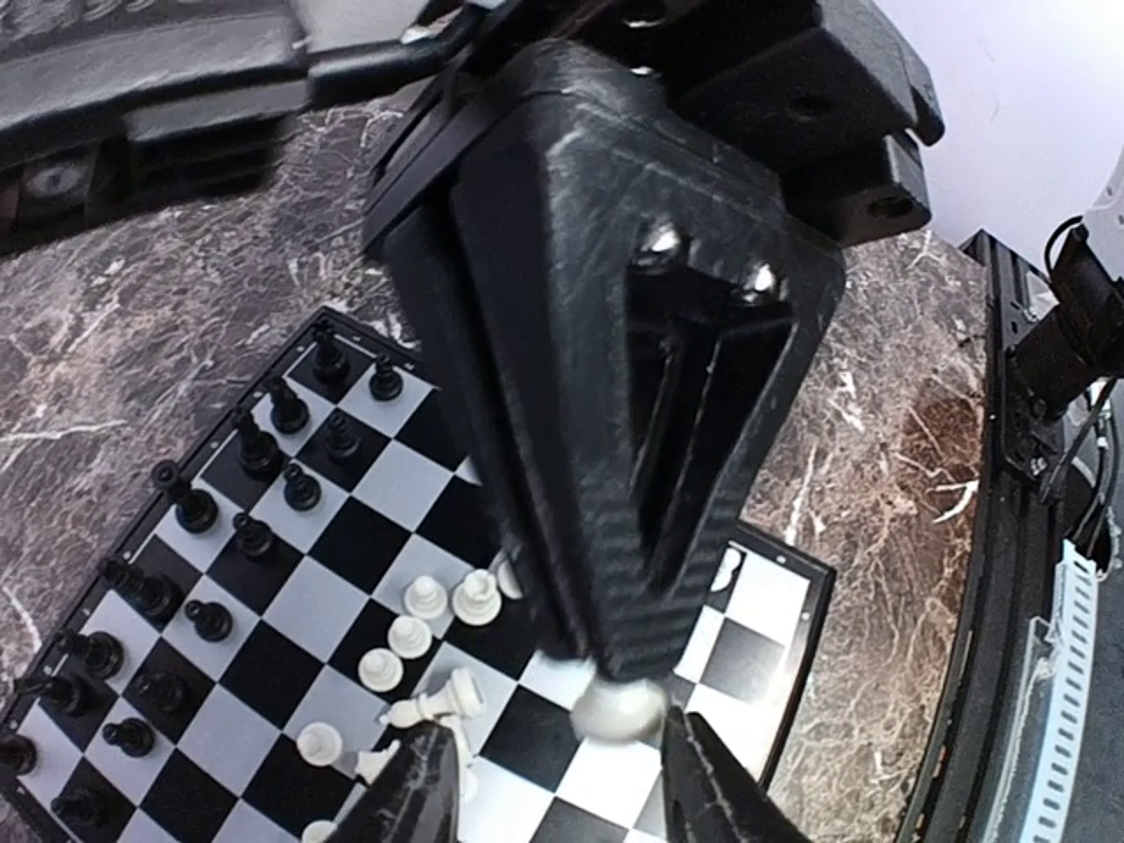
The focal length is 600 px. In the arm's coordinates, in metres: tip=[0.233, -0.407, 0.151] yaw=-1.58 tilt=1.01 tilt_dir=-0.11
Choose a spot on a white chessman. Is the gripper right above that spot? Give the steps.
White chessman: at (462, 698)
Where the gripper would land: (507, 760)
Error right in the picture ≈ -0.017 m
Error up in the picture ≈ 0.021 m
Picture right, in the arm's axes = (cos(yaw), sin(yaw)) = (cos(-1.58), sin(-1.58)) = (-0.009, -1.000)
Picture up, in the arm's axes = (-sin(yaw), cos(yaw)) = (1.000, -0.009)
Move = error right · picture right + error up · picture up = -0.017 · (-0.009, -1.000) + 0.021 · (1.000, -0.009) = (0.021, 0.017) m
Goal = tip + move = (0.233, -0.407) + (0.021, 0.017) = (0.254, -0.390) m
Length of the move = √(0.021² + 0.017²) = 0.027 m
Lined up (within 0.02 m)? 0.027 ≥ 0.02, so no
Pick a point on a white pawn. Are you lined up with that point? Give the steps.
White pawn: at (478, 601)
Where the gripper would land: (507, 760)
Error right in the picture ≈ -0.013 m
Error up in the picture ≈ 0.058 m
Picture right, in the arm's axes = (cos(yaw), sin(yaw)) = (cos(-1.58), sin(-1.58)) = (-0.009, -1.000)
Picture up, in the arm's axes = (-sin(yaw), cos(yaw)) = (1.000, -0.009)
Move = error right · picture right + error up · picture up = -0.013 · (-0.009, -1.000) + 0.058 · (1.000, -0.009) = (0.058, 0.012) m
Goal = tip + move = (0.233, -0.407) + (0.058, 0.012) = (0.291, -0.395) m
Length of the move = √(0.058² + 0.012²) = 0.059 m
Lined up (within 0.02 m)? 0.059 ≥ 0.02, so no
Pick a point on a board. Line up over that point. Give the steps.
Board: at (396, 518)
Where the gripper would land: (507, 760)
Error right in the picture ≈ -0.047 m
Error up in the picture ≈ 0.093 m
Picture right, in the arm's axes = (cos(yaw), sin(yaw)) = (cos(-1.58), sin(-1.58)) = (-0.009, -1.000)
Picture up, in the arm's axes = (-sin(yaw), cos(yaw)) = (1.000, -0.009)
Move = error right · picture right + error up · picture up = -0.047 · (-0.009, -1.000) + 0.093 · (1.000, -0.009) = (0.093, 0.046) m
Goal = tip + move = (0.233, -0.407) + (0.093, 0.046) = (0.326, -0.361) m
Length of the move = √(0.093² + 0.046²) = 0.104 m
Lined up to begin with (within 0.02 m)? 0.104 ≥ 0.02, so no
